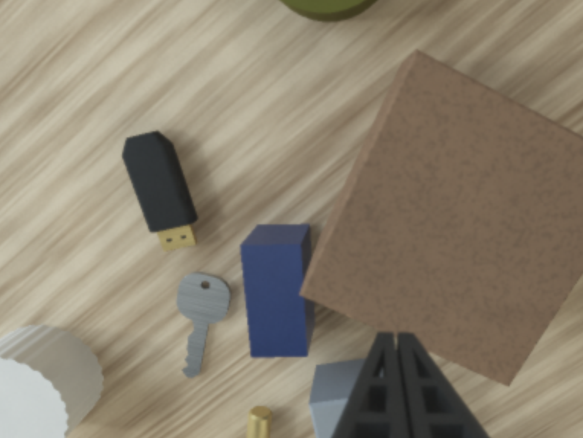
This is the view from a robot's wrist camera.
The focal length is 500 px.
[request] Checking: how far is the plug from my camera right now? In inches, please. Roughly is fine. Spell it out.
[reply] eight inches
[request] Going by the picture from the wrist, should the gripper shift up or shift down to point at the box at (x=466, y=220)?
[reply] up
[request] Which do the jaws come closer to, the key or the block at (x=278, y=290)?
[reply] the block
[request] How big is the sideways gap from the hand to the cap, and which way? In inches, please. Roughly is fine. Spell it out.
[reply] left: six inches
[request] Estimate the vertical offset, in the gripper's frame, from the end-effector axis to the cap. In inches, please. Roughly is fine. Spell it out.
[reply] down: two inches
[request] Determine the lateral and vertical displacement of the end effector required to align it with the plug in the end effector's frame. In inches, please. Roughly is fine. Spell it out.
[reply] left: three inches; up: one inch
